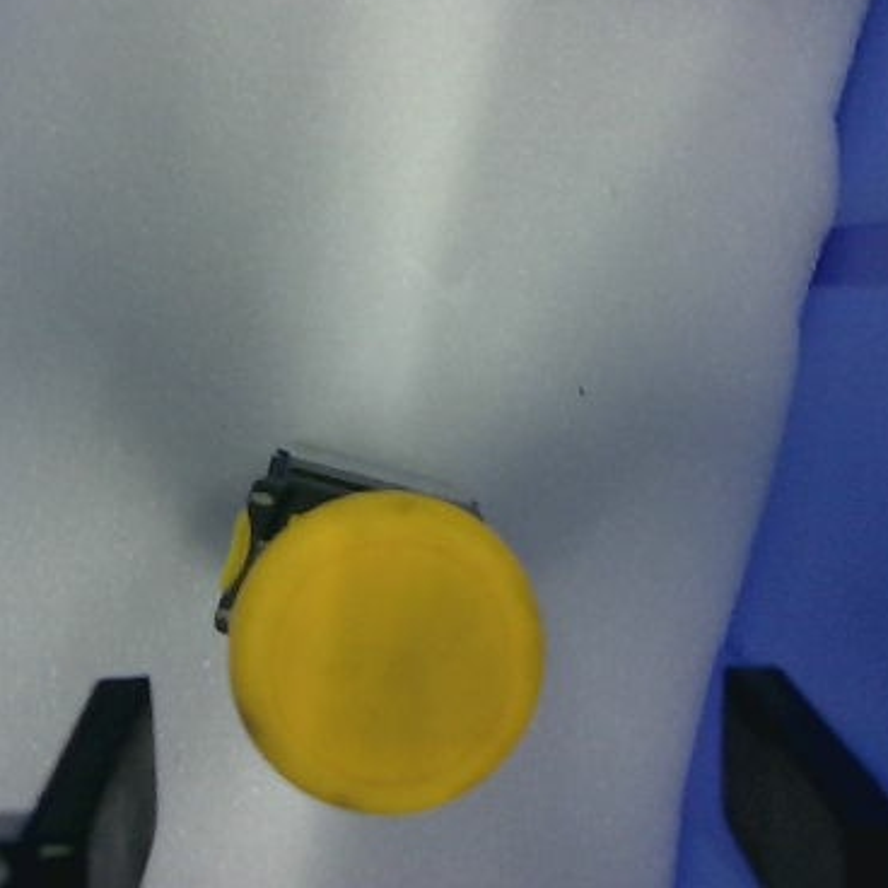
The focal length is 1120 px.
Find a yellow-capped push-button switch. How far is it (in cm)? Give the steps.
Location: (384, 643)
Endpoints: (332, 803), (422, 493)
Apparent size = √((422 - 332)² + (803 - 493)²) = 323 px
True size ≈ 3.9 cm
Depth = focal length × true size / apparent size = 1120 × 3.9 / 323 = 13.5 cm
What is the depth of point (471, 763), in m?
0.136
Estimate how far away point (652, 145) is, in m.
0.213
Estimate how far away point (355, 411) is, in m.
0.211
